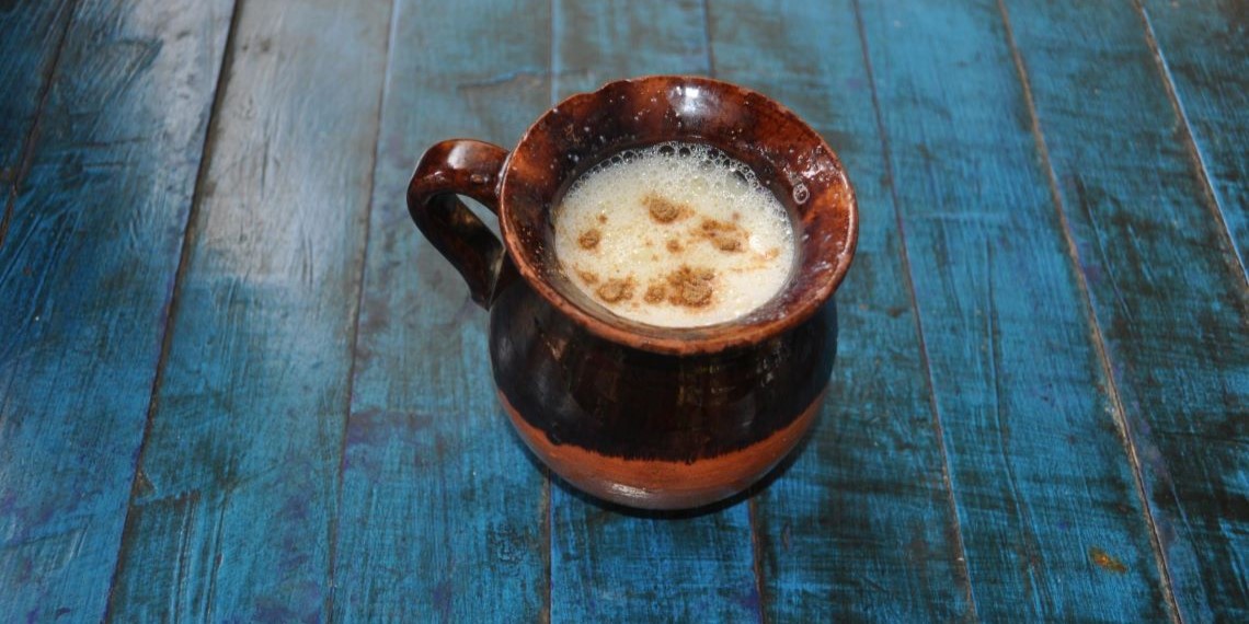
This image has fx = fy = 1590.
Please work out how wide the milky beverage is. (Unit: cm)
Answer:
6.4
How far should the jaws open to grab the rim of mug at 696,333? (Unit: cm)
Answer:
8.2
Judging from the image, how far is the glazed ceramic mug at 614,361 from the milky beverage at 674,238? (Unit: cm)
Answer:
4.4
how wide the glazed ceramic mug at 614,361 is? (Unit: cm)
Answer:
10.5
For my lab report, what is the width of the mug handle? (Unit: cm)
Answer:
2.3
